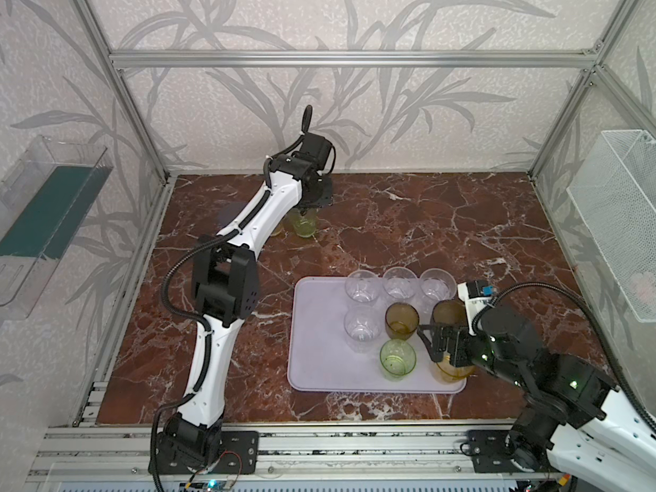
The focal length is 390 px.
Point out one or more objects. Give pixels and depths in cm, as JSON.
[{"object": "lilac plastic tray", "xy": [337, 336], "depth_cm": 90.0}, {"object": "clear cup", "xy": [362, 285], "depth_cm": 92.7}, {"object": "clear faceted cup", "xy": [439, 284], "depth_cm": 94.0}, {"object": "green cup back", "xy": [398, 357], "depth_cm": 86.5}, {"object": "olive green textured cup", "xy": [400, 321], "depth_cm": 90.6}, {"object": "clear cup", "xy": [399, 283], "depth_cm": 94.0}]
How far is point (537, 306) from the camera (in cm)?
95.7
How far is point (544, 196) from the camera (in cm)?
124.4
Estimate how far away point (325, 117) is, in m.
1.136
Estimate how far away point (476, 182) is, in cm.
122.1
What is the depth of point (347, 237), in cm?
108.7
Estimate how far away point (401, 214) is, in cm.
114.0
